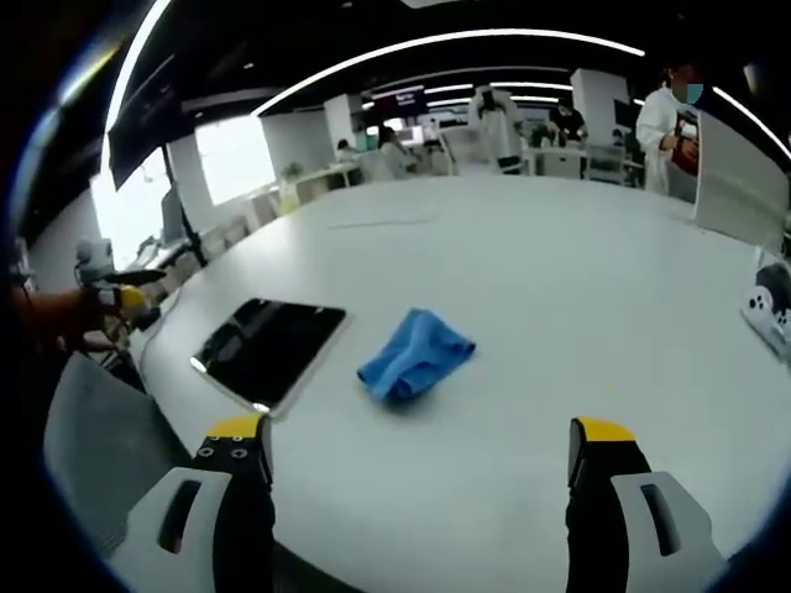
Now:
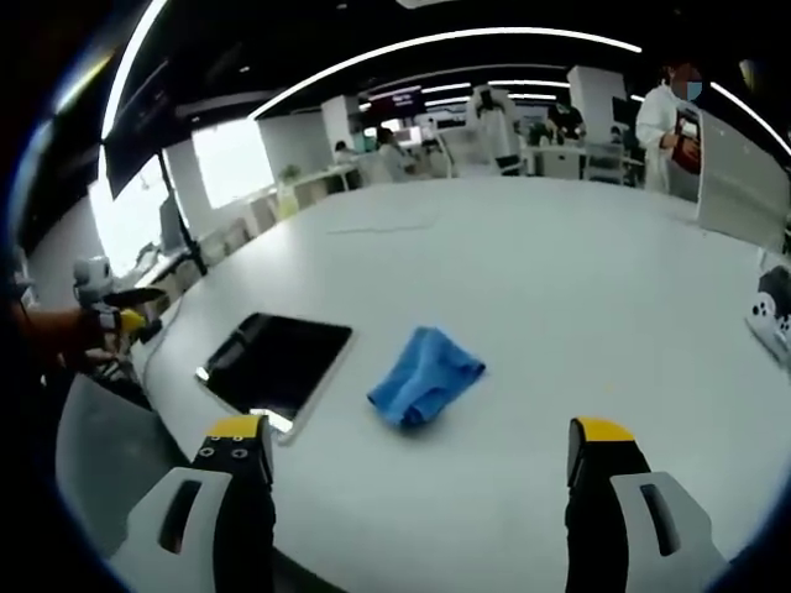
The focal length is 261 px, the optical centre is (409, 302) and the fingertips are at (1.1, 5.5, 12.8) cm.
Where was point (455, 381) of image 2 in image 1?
[446, 358]
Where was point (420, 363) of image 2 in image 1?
[412, 341]
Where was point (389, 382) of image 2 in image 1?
[380, 358]
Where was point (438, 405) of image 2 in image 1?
[428, 381]
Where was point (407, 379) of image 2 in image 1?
[397, 355]
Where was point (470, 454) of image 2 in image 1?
[460, 431]
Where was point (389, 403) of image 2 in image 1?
[379, 378]
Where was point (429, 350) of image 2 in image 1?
[421, 329]
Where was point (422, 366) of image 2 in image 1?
[413, 343]
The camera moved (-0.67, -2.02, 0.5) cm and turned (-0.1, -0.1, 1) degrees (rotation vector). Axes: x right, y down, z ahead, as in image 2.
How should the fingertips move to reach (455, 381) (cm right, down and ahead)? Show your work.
In image 1: (446, 358)
Lens distortion: too large to triangulate
Estimated depth: about 22.3 cm
Right of the camera: about 4.1 cm
Down from the camera: about 7.0 cm
From the fingertips = (right, down, depth) - fingertips = (4.1, 7.0, 22.3) - (1.1, 5.5, 12.8) = (3.0, 1.5, 9.5) cm
Between the fingers? no
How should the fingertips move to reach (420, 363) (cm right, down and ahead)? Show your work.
In image 1: (412, 341)
Lens distortion: small
Without the rotation = (412, 341) rotated by (0.1, 0.1, -1) degrees = (413, 340)
Parallax in y = 340 - 363 = -23 px
Pixels from centre = 340 - 302 = 38 px
Depth = (focal length * move down - pixels from centre * move ahead) / parallax = (261 * (-2.02) - 38 * 0.5) / (-23) = (-527.22 - 19) / (-23) = -546.22 / (-23) = 23.7 cm
Right of the camera: about 1.1 cm
Down from the camera: about 5.7 cm
From the fingertips = (right, down, depth) - fingertips = (1.1, 5.7, 23.7) - (1.1, 5.5, 12.8) = (0.0, 0.2, 10.9) cm
Between the fingers? no
